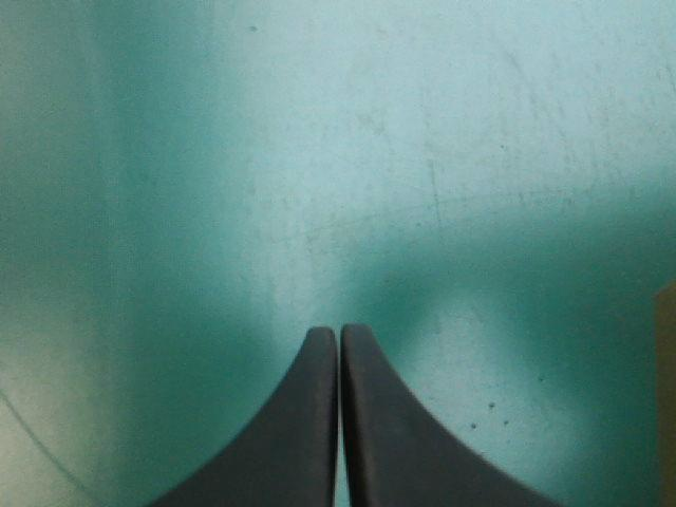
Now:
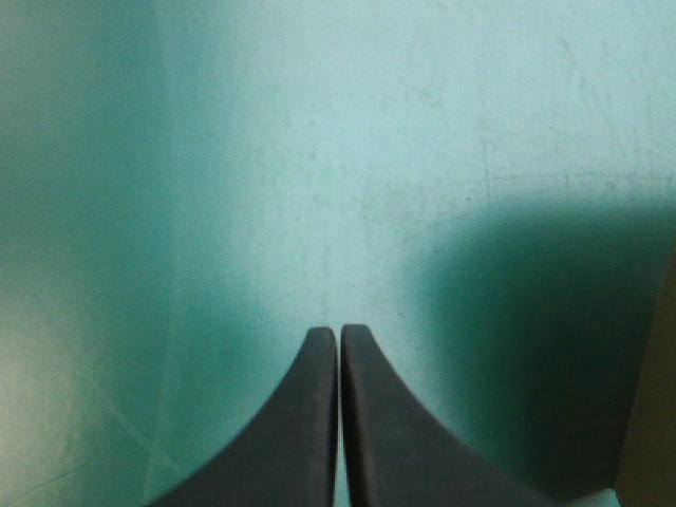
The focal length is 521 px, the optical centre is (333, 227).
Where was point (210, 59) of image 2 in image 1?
[142, 99]
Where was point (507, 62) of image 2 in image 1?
[452, 82]
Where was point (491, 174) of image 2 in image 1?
[441, 198]
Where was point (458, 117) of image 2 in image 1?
[404, 141]
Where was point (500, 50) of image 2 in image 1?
[444, 70]
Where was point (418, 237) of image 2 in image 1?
[367, 267]
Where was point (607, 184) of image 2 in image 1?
[565, 200]
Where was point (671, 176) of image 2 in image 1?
[633, 189]
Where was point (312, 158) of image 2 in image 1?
[251, 193]
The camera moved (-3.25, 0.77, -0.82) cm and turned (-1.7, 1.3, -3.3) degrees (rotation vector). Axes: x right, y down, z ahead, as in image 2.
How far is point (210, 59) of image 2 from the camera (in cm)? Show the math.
Same point in image 1: (142, 99)
Lens distortion: small
Corrected for the turn = (142, 99) rotated by (1.7, -1.3, 3.3) degrees = (135, 70)
Shift in x = 135 − 210 = -75 px
Pixels from centre = 135 − 333 = -198 px
Depth = (focal length × move right − pixels from centre × move ahead) / shift = (521 × (-3.25) − (-198) × (-0.82)) / (-75) = (-1693.25 − 162.36) / (-75) = -1855.61 / (-75) = 24.7 cm
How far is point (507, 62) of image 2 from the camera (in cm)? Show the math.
Same point in image 1: (452, 82)
Lens distortion: small
Corrected for the turn = (452, 82) rotated by (1.7, -1.3, 3.3) degrees = (449, 73)
Shift in x = 449 − 507 = -58 px
Pixels from centre = 449 − 333 = 116 px
Depth = (focal length × move right − pixels from centre × move ahead) / shift = (521 × (-3.25) − 116 × (-0.82)) / (-58) = (-1693.25 − (-95.12)) / (-58) = -1598.13 / (-58) = 27.6 cm
